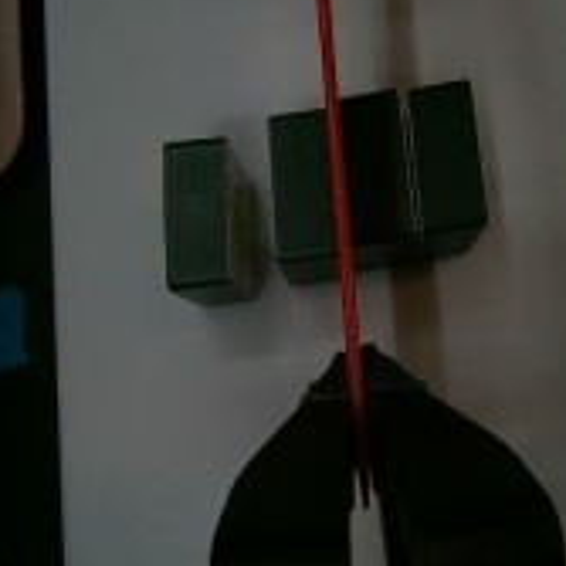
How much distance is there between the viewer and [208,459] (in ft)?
0.646

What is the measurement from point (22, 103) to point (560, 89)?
20.5 cm

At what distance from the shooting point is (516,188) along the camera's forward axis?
0.609 ft

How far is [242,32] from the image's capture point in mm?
208

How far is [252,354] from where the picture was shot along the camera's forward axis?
0.647ft

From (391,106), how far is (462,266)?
54 mm

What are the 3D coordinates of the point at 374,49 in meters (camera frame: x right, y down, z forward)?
(0.035, -0.066, 0.199)

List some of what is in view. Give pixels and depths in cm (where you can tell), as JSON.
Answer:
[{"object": "thin red cutter", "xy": [330, 72]}, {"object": "sushi roll", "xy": [381, 184], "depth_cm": 16.0}, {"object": "white board", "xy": [554, 69], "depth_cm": 18.7}]

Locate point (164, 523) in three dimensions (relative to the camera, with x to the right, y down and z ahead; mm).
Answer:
(-43, 66, 198)

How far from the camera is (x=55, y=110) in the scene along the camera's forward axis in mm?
218

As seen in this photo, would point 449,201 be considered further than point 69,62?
No

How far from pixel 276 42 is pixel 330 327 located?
84mm

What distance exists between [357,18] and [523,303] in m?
0.101

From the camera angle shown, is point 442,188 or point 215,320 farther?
point 215,320

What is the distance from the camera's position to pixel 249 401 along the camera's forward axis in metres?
0.196

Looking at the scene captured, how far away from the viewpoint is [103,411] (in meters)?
0.205

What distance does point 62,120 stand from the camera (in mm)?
218

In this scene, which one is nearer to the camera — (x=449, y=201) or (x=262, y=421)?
(x=449, y=201)
